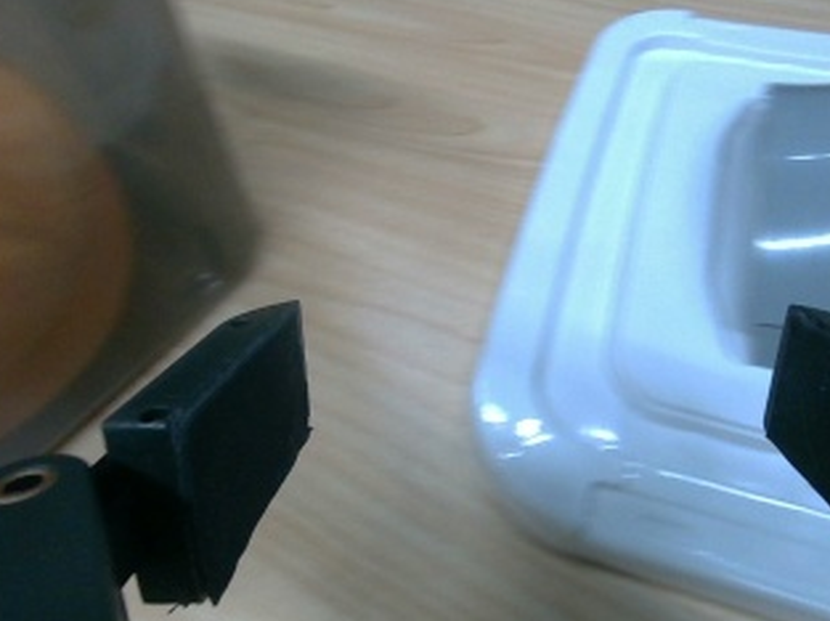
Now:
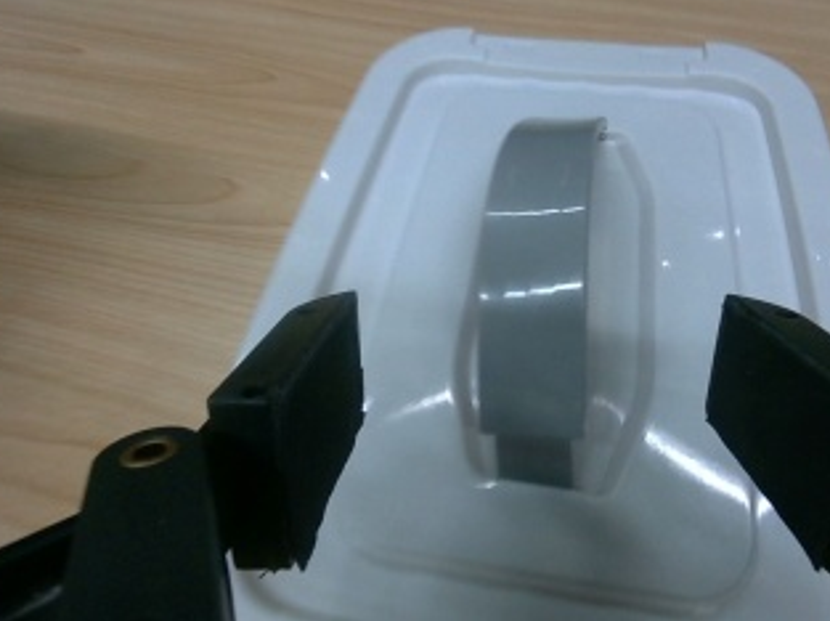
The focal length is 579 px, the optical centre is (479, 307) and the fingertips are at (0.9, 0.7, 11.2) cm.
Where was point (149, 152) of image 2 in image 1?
[401, 91]
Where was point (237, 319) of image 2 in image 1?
[497, 228]
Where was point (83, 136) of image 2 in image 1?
[342, 74]
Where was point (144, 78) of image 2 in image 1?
[388, 32]
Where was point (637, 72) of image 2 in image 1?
out of view
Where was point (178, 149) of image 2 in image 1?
[426, 91]
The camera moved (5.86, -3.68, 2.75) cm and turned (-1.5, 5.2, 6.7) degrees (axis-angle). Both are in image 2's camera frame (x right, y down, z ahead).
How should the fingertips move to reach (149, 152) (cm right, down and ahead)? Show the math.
In image 1: (401, 91)
Lens distortion: small
Corrected for the turn = (401, 91) rotated by (1.5, -5.2, -6.7) degrees = (319, 83)
Parallax in x = 319 - 149 = 170 px
Pixels from centre = 319 - 479 = -160 px
Depth = (focal length × move right - pixels from centre × move ahead) / parallax = (579 × 5.86 - (-160) × 2.75) / 170 = (3392.94 - (-440)) / 170 = 3832.94 / 170 = 22.5 cm
Right of the camera = (x - centre x) × depth / focal length = (149 - 479) × 22.5 / 579 = -12.8 cm
Down from the camera = (y - centre y) × depth / focal length = (152 - 307) × 22.5 / 579 = -6.0 cm
From the fingertips = (right, down, depth) - fingertips = (-12.8, -6.0, 22.5) - (0.9, 0.7, 11.2) = (-13.7, -6.7, 11.3) cm
If I closed now, would that point be between the fingertips? no
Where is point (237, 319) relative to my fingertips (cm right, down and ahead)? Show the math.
In image 1: (497, 228)
Lens distortion: small
Corrected for the turn = (497, 228) rotated by (1.5, -5.2, -6.7) degrees = (434, 214)
Parallax in x = 434 - 237 = 197 px
Pixels from centre = 434 - 479 = -45 px
Depth = (focal length × move right - pixels from centre × move ahead) / parallax = (579 × 5.86 - (-45) × 2.75) / 197 = (3392.94 - (-123.75)) / 197 = 3516.69 / 197 = 17.9 cm
Right of the camera = (x - centre x) × depth / focal length = (237 - 479) × 17.9 / 579 = -7.5 cm
Down from the camera = (y - centre y) × depth / focal length = (319 - 307) × 17.9 / 579 = 0.4 cm
From the fingertips = (right, down, depth) - fingertips = (-7.5, 0.4, 17.9) - (0.9, 0.7, 11.2) = (-8.4, -0.3, 6.7) cm
If I closed now, would that point be between the fingertips? no
